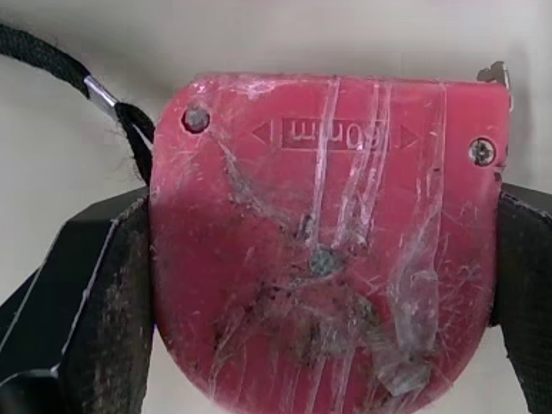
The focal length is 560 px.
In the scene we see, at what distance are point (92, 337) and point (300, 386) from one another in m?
0.037

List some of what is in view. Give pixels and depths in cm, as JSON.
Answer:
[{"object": "tape measure", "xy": [328, 253], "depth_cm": 8.8}]

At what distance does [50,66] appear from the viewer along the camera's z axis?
0.100 m

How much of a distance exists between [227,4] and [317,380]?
68 mm

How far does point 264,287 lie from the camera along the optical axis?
0.289 feet

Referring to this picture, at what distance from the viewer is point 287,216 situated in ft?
0.289

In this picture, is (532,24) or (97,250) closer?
(97,250)

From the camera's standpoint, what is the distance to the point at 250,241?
8.8cm

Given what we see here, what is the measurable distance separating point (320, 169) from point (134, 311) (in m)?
0.035

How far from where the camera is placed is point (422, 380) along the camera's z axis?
0.293ft

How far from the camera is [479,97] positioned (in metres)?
0.090

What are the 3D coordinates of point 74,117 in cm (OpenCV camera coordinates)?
(-3.7, -1.6, 10.0)

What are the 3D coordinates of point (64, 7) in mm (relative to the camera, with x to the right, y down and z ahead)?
(-40, -37, 101)

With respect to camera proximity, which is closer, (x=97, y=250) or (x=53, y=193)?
(x=97, y=250)

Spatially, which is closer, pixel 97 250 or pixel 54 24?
pixel 97 250

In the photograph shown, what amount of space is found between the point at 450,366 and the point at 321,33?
62 millimetres

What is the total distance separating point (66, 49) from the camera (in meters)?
0.101

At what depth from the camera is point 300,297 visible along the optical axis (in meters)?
0.088
